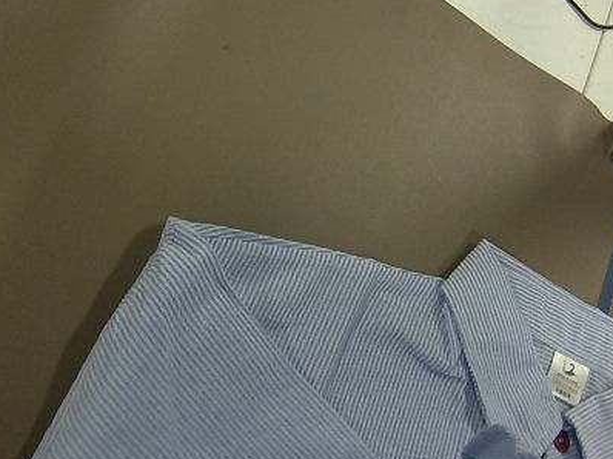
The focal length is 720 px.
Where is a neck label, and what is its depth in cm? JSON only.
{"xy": [566, 373], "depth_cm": 42.0}
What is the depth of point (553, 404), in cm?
41.0
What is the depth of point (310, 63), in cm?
40.6
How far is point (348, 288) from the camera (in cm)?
37.9
